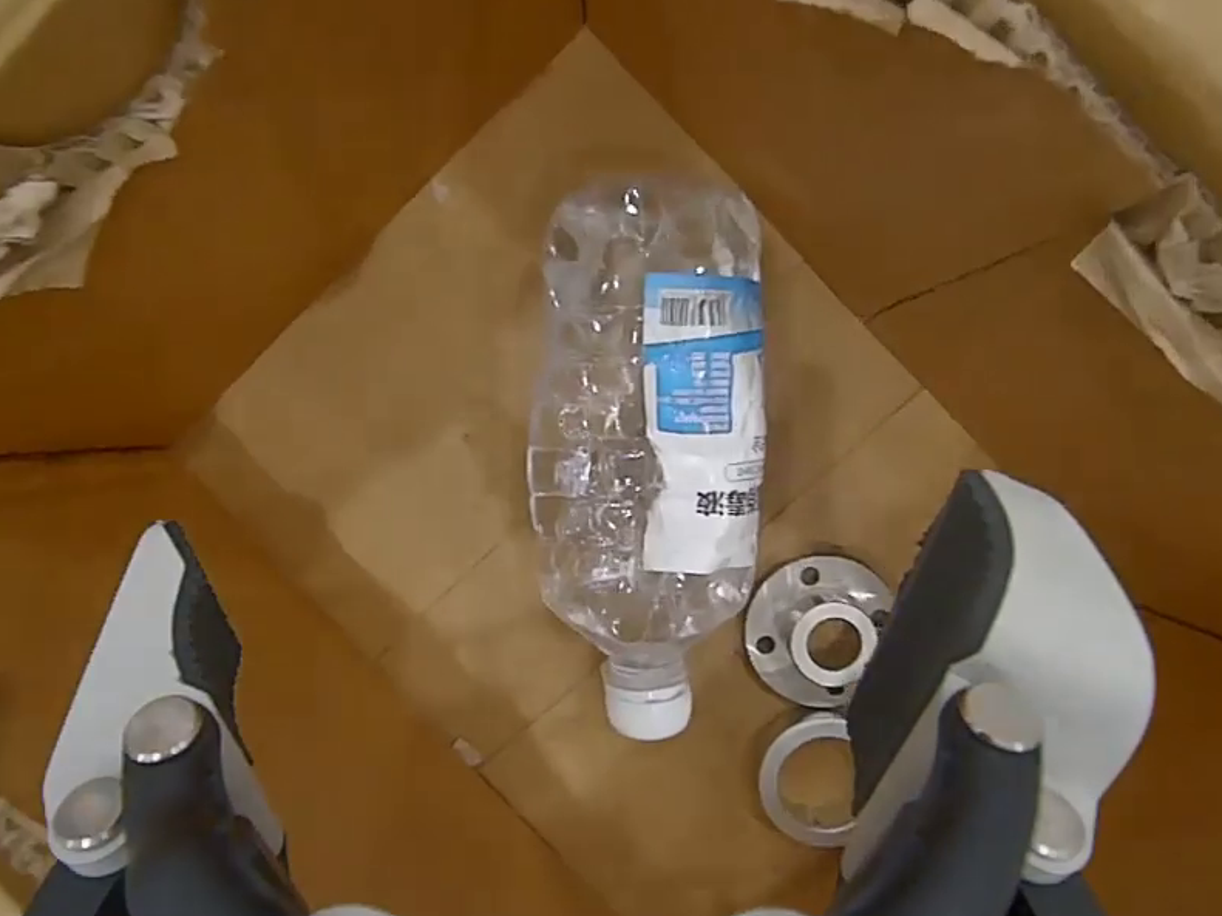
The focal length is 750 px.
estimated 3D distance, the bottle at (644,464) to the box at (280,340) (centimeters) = 15.1
